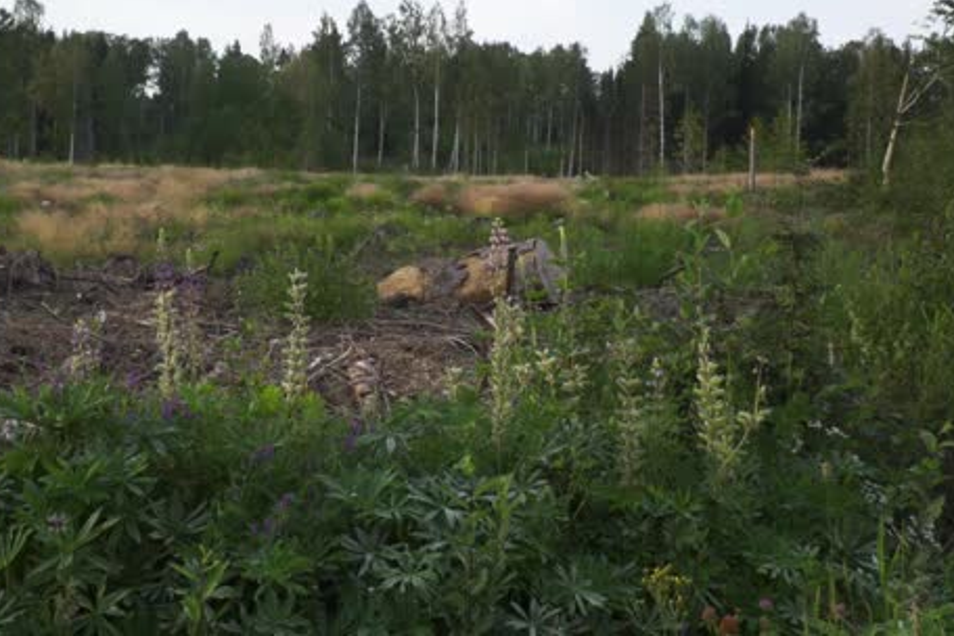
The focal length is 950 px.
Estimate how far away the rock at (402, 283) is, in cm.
630.1
